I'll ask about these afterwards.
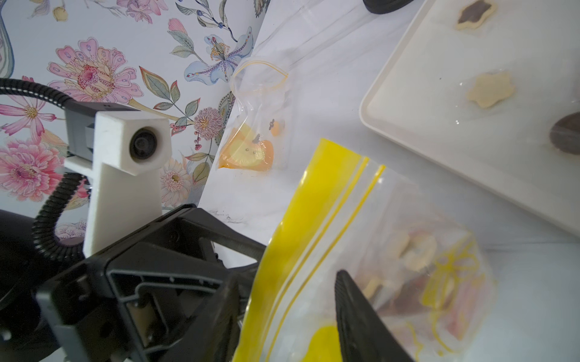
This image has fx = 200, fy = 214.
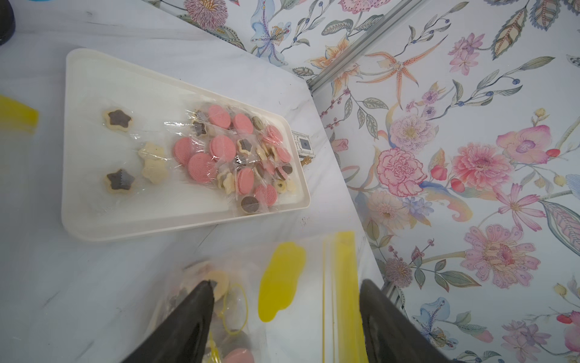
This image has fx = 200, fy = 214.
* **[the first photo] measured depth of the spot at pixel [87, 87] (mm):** 431
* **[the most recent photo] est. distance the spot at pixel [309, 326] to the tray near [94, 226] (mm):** 352
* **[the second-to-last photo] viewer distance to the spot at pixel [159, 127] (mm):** 124
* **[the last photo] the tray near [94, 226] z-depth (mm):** 211
